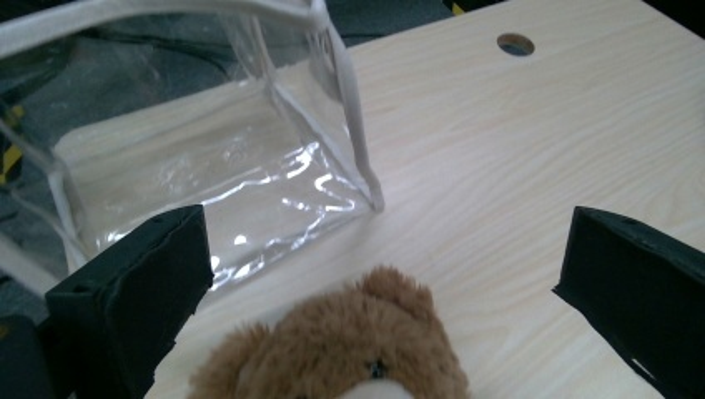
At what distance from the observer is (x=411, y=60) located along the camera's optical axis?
45.3cm

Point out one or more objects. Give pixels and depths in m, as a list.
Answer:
- bag [207,157]: 0.364 m

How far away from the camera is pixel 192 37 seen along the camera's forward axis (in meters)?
1.437

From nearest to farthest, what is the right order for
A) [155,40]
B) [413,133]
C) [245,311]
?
1. [245,311]
2. [413,133]
3. [155,40]

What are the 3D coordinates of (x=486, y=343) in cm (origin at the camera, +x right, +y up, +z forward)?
(10.5, -11.2, 28.1)

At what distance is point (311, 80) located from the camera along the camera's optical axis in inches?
16.83

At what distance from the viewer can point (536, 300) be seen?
0.300m

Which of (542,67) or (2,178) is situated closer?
(542,67)

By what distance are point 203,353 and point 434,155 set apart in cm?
27.6

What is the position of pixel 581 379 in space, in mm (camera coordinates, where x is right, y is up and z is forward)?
(173, -136, 270)

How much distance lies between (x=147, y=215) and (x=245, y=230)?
0.092 meters

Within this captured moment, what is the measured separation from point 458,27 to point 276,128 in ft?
0.975

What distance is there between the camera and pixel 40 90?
1254mm

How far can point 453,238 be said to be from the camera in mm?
327

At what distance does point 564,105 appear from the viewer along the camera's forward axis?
0.422 meters

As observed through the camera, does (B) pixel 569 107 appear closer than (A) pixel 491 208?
No

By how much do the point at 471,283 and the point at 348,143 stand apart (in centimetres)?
18.3

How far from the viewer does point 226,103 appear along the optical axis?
1.320 feet
